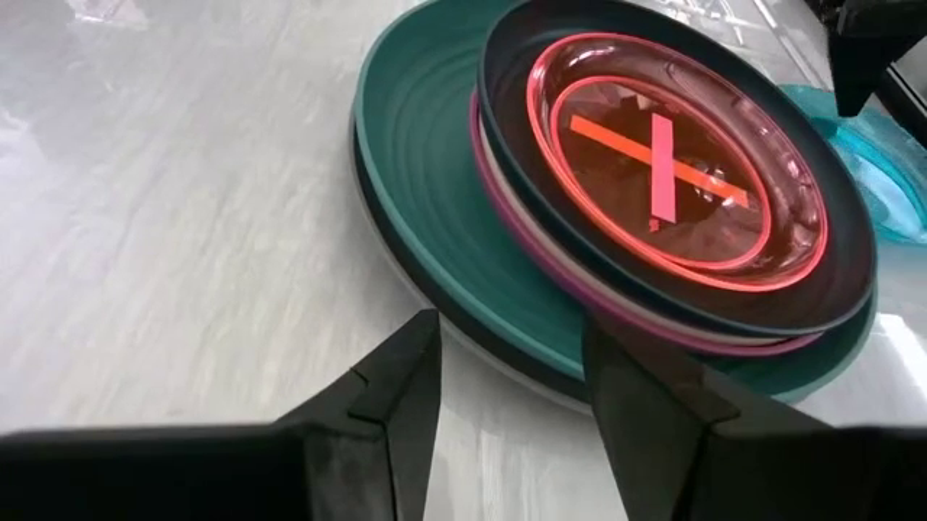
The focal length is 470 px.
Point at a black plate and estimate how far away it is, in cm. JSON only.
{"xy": [800, 310], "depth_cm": 18.0}
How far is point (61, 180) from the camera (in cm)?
18.3
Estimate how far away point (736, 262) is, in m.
0.197
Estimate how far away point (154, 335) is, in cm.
16.1
